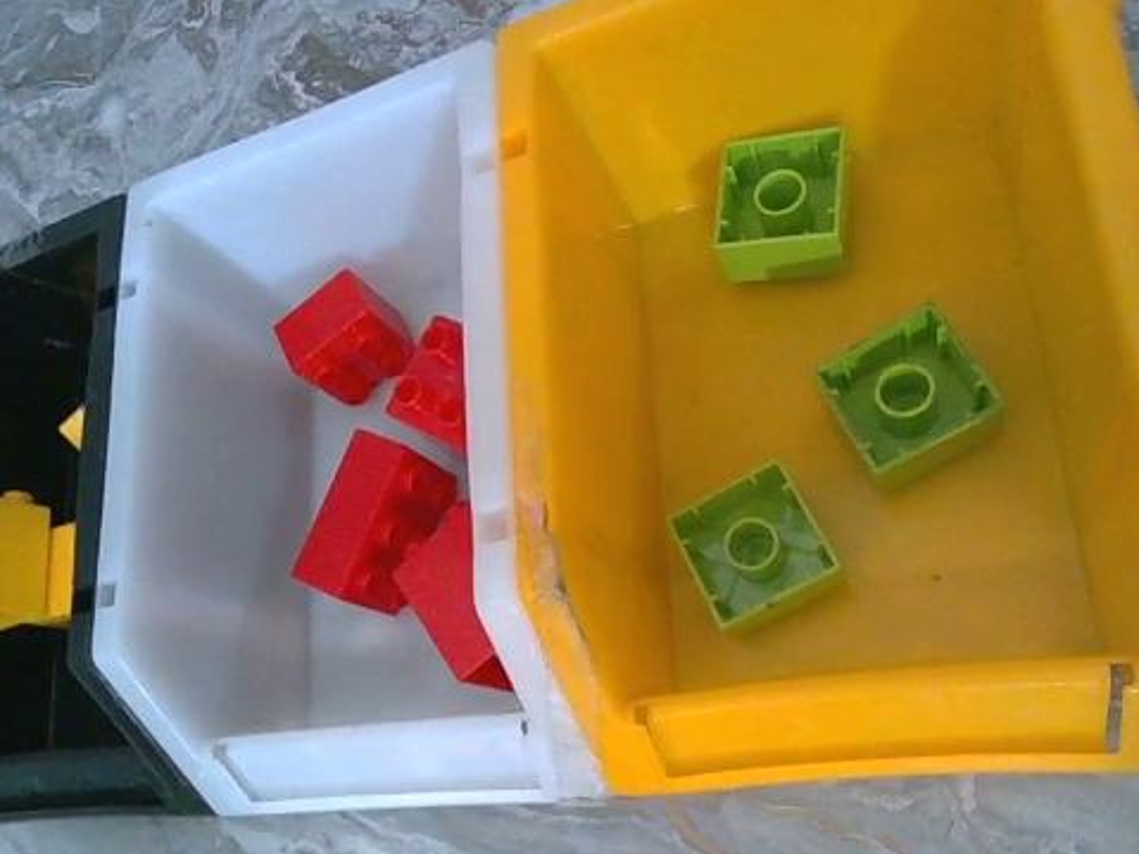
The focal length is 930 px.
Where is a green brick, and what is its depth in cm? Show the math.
Location: (911, 400)
Edge pixels: (878, 335), (950, 459)
Apparent size = √((950 − 878)² + (459 − 335)²) = 143 px
True size ≈ 3.4 cm
Distance from the camera = focal length × true size ÷ apparent size = 930 × 3.4 ÷ 143 = 22.1 cm
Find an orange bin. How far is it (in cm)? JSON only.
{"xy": [1028, 612], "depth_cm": 21.5}
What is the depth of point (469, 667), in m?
0.241
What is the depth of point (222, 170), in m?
0.255
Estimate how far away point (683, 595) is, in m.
0.250
